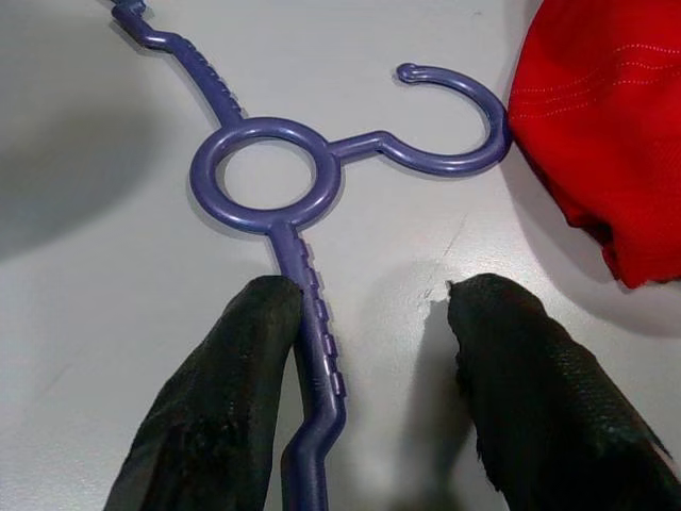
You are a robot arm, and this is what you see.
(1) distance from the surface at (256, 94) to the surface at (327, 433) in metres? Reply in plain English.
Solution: The distance separating the surface at (256, 94) and the surface at (327, 433) is roughly 0.113 m.
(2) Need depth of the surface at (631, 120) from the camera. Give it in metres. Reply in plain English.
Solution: The scene depth at the surface at (631, 120) is 0.117 m.
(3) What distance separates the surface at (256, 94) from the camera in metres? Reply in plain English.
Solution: In this image, the depth of the surface at (256, 94) is roughly 0.149 m.
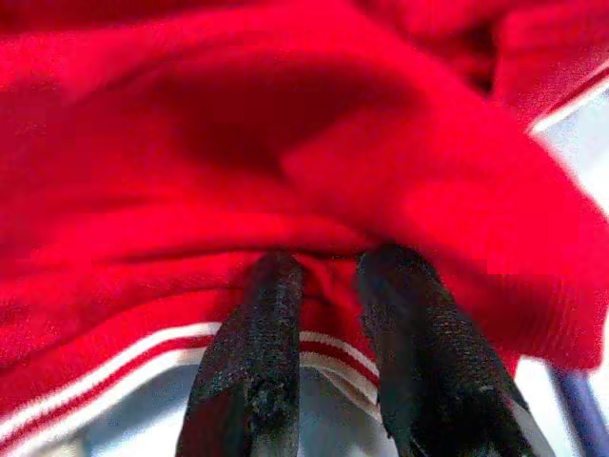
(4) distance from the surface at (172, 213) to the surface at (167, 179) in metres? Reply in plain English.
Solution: The distance separating the surface at (172, 213) and the surface at (167, 179) is roughly 0.008 m.
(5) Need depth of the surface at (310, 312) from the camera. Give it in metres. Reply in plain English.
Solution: The scene depth at the surface at (310, 312) is 0.101 m.
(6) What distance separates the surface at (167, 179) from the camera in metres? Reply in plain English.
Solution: In this image, the depth of the surface at (167, 179) is roughly 0.093 m.
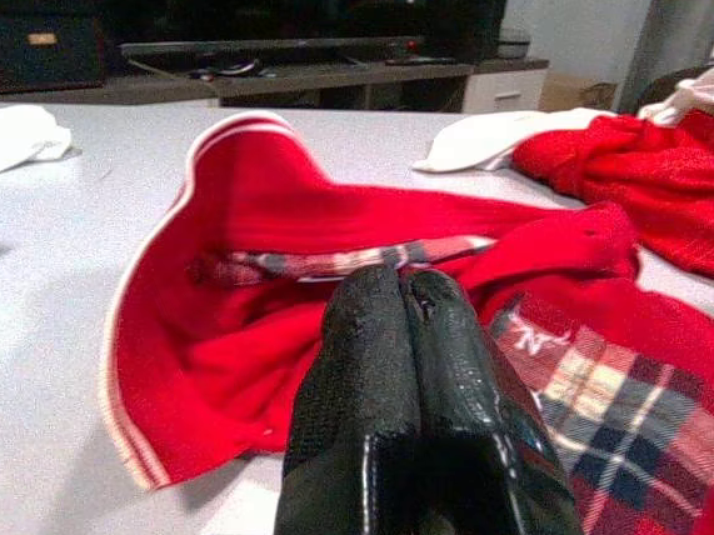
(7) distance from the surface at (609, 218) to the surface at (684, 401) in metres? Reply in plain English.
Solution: The distance separating the surface at (609, 218) and the surface at (684, 401) is roughly 0.095 m.
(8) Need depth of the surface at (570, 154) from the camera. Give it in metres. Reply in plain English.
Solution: The scene depth at the surface at (570, 154) is 0.468 m.
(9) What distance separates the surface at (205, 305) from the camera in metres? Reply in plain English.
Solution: In this image, the depth of the surface at (205, 305) is roughly 0.237 m.
